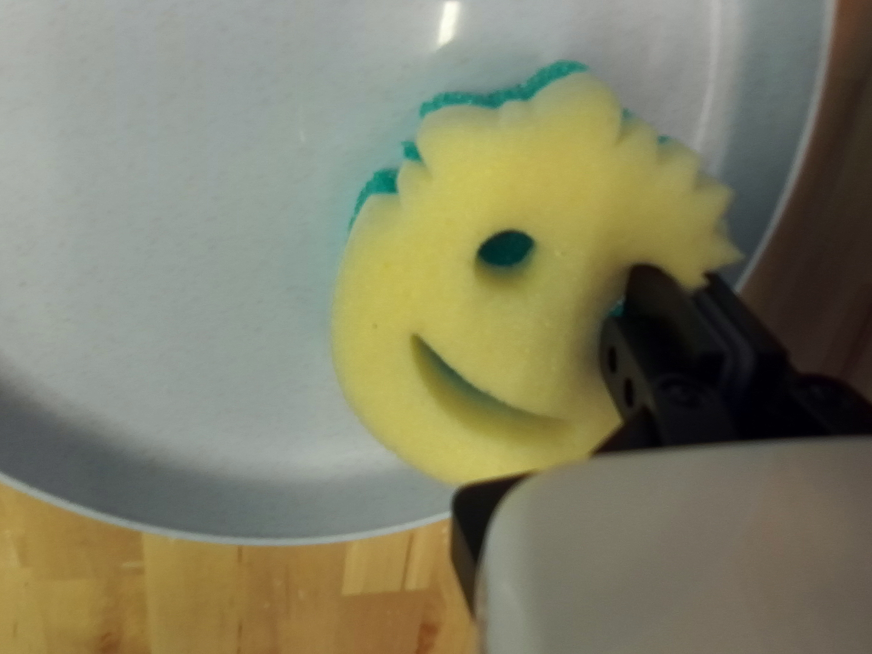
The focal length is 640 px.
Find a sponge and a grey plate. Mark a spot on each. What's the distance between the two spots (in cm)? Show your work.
Sponge: pixel (424, 290), depth ≈ 14.8 cm
Grey plate: pixel (106, 227), depth ≈ 16.4 cm
Difference across the image ≈ 8.3 cm
Depth difference = 16.4 - 14.8 = 1.6 cm
Distance = √(difference across the image² + depth difference²) = √(8.3² + 1.6²) = 8.5 cm
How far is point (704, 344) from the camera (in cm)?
11.9
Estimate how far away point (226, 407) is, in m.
0.20
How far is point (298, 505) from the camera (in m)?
0.20
